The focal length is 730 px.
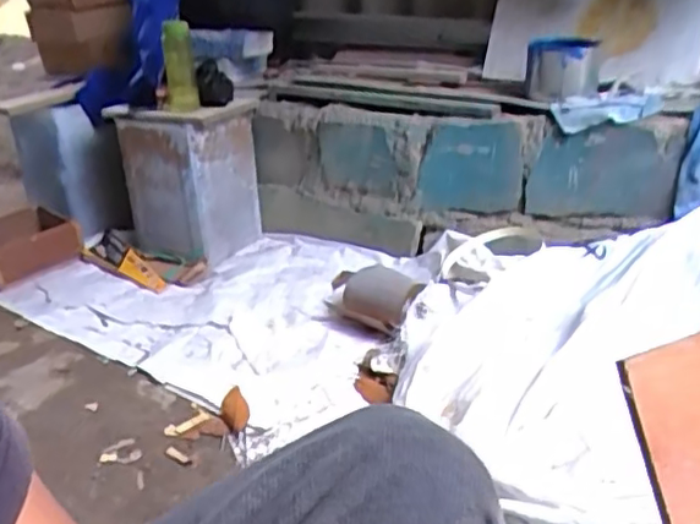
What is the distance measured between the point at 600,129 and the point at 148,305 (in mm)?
993

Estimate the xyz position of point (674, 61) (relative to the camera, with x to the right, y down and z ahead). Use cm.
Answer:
(79.8, -49.1, 179.3)

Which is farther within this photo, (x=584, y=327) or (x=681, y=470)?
(x=584, y=327)

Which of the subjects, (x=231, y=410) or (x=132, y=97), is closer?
(x=231, y=410)

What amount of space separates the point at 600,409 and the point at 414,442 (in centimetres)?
82.6

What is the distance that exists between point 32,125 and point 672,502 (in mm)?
1764

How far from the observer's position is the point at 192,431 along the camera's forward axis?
1.198 meters

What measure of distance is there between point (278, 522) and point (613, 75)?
1.573 meters

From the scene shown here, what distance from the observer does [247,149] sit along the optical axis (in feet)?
5.923

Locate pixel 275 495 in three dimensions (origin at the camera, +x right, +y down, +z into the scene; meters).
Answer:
(-0.036, 0.114, 0.357)

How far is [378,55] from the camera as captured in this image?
177.2cm

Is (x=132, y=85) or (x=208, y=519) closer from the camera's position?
(x=208, y=519)

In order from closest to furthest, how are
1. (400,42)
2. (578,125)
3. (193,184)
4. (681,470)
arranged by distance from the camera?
(681,470)
(578,125)
(193,184)
(400,42)

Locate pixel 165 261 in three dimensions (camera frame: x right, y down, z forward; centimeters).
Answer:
(-43.4, -0.1, 172.0)

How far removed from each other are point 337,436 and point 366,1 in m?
1.743

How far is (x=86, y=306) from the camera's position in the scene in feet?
5.113

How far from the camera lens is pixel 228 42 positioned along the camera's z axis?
1.893 m

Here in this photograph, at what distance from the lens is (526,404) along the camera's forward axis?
1.155 meters

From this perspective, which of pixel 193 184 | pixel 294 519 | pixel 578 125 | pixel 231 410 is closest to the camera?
pixel 294 519

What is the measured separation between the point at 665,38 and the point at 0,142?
2.164 meters

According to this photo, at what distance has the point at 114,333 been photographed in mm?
1479

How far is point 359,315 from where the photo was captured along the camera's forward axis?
138.8 centimetres

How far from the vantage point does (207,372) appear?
1327 mm
